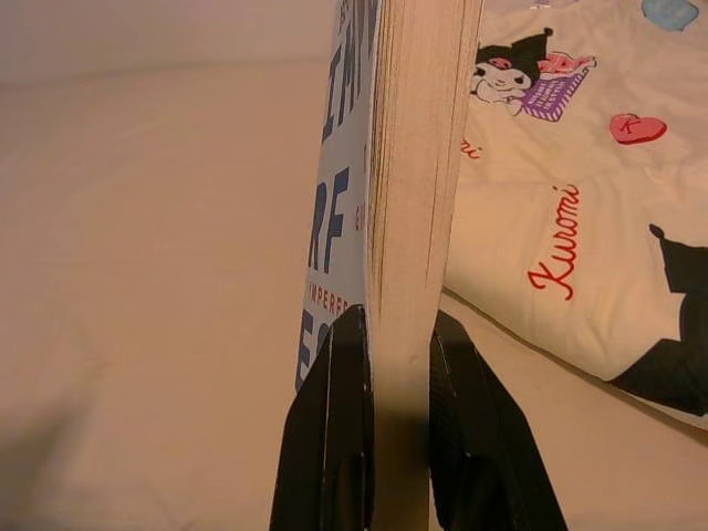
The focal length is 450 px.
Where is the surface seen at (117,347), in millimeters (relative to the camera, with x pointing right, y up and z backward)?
(-261, -96, -499)

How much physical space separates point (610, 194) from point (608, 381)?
216 millimetres

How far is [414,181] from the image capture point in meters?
0.085

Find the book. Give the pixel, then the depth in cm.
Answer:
(413,166), 8.5 cm

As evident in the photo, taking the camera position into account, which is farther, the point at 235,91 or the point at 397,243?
the point at 235,91

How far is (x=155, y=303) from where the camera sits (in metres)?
0.538

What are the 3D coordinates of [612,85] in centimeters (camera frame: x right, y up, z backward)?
(40.8, 27.9, -72.6)

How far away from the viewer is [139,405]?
0.453 meters

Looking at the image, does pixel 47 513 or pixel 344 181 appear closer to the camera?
pixel 344 181

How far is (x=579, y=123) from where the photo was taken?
0.686 m

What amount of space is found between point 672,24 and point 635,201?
48.5 centimetres

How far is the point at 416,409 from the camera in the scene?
0.082 m

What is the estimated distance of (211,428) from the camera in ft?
1.430

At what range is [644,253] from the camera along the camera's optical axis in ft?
1.513

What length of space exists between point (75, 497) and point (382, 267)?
456 mm

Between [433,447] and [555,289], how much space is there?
0.417 meters

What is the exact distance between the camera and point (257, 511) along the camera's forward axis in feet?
1.286

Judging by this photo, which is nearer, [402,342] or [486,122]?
[402,342]
